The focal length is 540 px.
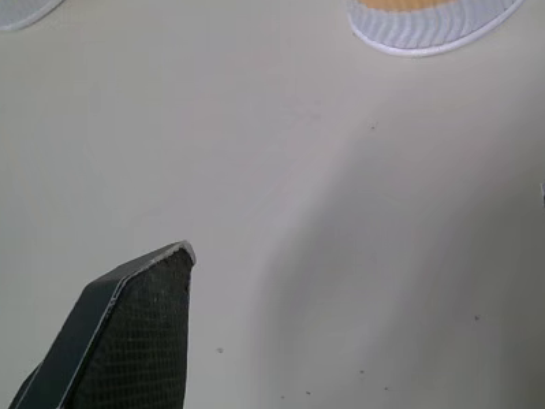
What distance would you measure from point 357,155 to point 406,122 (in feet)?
0.064

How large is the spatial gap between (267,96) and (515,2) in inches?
3.55

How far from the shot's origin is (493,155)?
154 millimetres

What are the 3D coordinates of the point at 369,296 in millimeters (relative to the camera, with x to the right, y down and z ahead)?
(27, 25, 146)

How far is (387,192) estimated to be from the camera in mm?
161

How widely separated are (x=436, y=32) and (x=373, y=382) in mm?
110

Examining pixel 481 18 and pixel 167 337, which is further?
pixel 481 18

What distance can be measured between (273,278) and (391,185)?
1.77 inches

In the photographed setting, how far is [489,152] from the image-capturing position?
6.11 inches

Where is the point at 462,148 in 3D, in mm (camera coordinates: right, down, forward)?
(58, -17, 160)

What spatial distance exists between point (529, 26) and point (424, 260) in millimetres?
89

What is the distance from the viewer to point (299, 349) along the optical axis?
145 millimetres

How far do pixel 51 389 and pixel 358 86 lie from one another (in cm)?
14.9

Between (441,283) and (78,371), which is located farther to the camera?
(441,283)

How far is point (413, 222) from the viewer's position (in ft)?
0.502

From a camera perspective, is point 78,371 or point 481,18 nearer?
point 78,371

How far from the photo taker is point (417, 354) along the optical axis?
0.133m

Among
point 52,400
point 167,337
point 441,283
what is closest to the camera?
point 52,400

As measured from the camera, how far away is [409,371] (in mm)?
132

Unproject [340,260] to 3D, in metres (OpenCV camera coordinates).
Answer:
(0.020, 0.016, 0.154)

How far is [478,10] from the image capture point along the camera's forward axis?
0.164 m

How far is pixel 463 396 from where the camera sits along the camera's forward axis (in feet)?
0.405

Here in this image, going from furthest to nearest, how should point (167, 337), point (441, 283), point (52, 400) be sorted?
1. point (441, 283)
2. point (167, 337)
3. point (52, 400)
